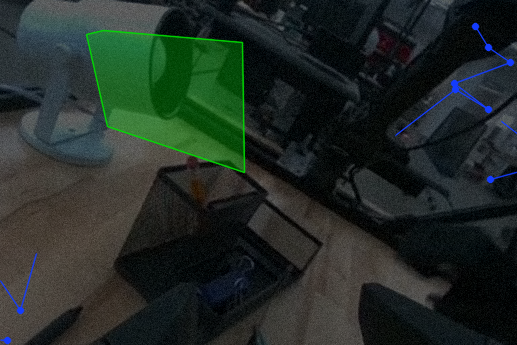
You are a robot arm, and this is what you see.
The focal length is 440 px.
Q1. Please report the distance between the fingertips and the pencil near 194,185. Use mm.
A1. 251 mm.

